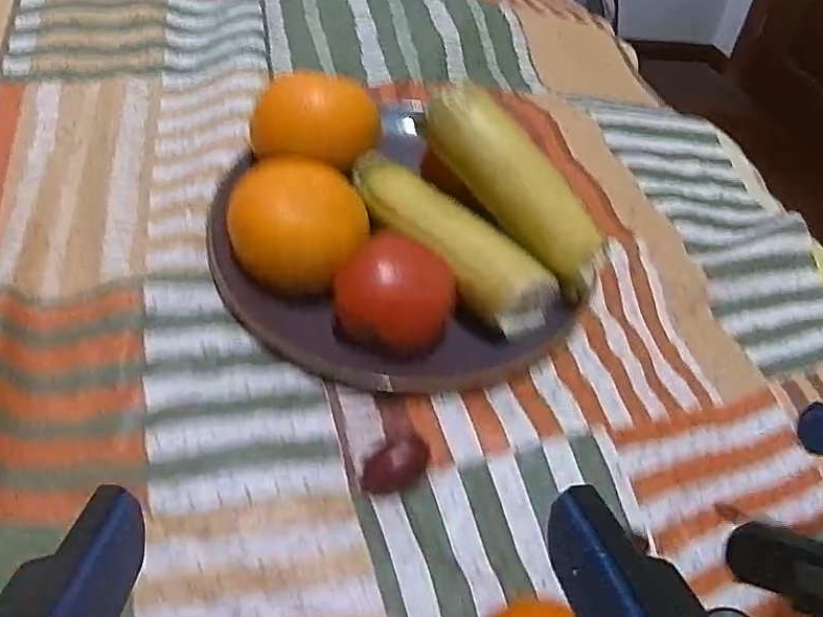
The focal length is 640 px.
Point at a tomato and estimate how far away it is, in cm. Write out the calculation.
Location: (396, 290)
Endpoints: (337, 271), (448, 316)
Size in the image = √((448 − 337)² + (316 − 271)²) = 120 px
Actual size ≈ 4.8 cm
Distance = focal length × actual size ÷ size in the image = 640 × 4.8 ÷ 120 = 25.6 cm
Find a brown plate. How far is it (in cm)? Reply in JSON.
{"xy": [297, 333], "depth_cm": 27.2}
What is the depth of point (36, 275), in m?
0.287
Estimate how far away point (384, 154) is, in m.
0.348
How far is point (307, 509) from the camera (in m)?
0.224
